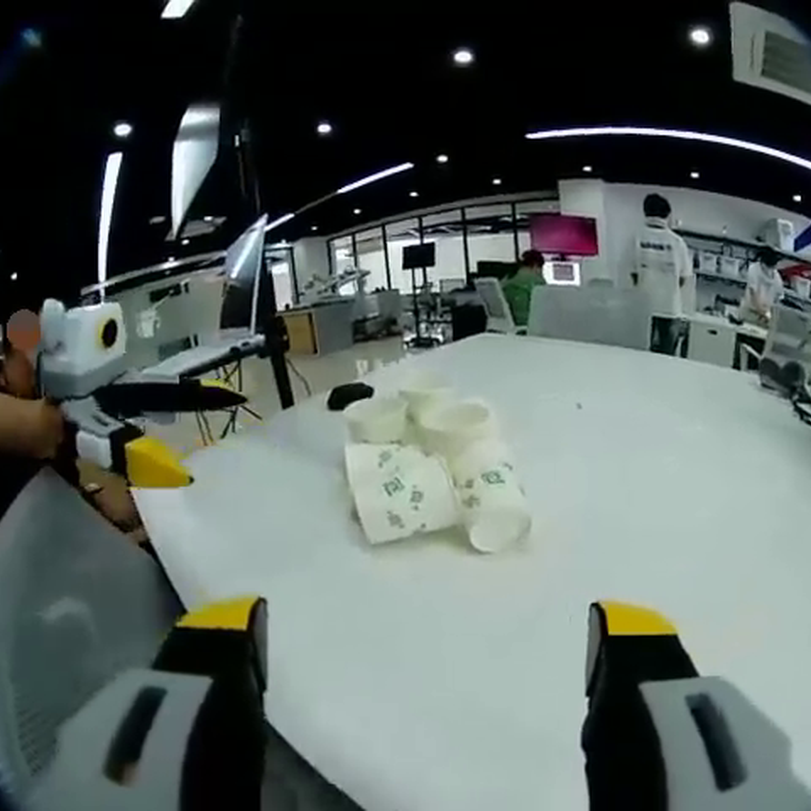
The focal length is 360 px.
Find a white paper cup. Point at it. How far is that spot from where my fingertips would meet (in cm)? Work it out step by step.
Where the fingertips would meet: at (455, 575), depth: about 12.8 cm
White paper cup: at (450, 426), depth: about 34.5 cm
Ahead = object depth - fingertip depth = 34.5 - 12.8 = 21.7 cm
Right of the fingertips: about 1.3 cm
Down from the fingertips: about -6.0 cm
Total distance = sqrt(ahead^2 + right^2 + down^2) = sqrt(21.7^2 + 1.3^2 + (-6.0)^2) = 22.6 cm
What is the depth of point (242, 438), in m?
0.577
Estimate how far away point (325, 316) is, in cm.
467.2
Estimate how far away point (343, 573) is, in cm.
28.6
